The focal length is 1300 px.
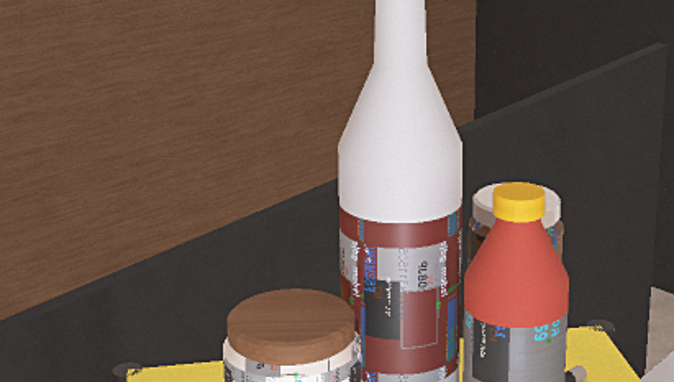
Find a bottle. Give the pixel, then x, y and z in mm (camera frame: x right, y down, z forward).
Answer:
(402, 222), at (39, 18, 766)

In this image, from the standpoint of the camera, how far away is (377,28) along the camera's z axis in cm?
75.7

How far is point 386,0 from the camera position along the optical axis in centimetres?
74.6

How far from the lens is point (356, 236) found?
0.783 meters

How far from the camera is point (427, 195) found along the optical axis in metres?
0.763

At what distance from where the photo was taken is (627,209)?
2.096 meters

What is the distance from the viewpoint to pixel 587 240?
200.9 centimetres

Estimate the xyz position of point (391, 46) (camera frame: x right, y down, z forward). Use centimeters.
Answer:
(3.2, -8.4, 75.3)

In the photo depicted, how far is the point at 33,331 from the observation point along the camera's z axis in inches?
46.98

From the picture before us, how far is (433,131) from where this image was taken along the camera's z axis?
760 mm

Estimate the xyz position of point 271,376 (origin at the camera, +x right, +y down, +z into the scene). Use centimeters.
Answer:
(-3.7, 10.6, 74.8)
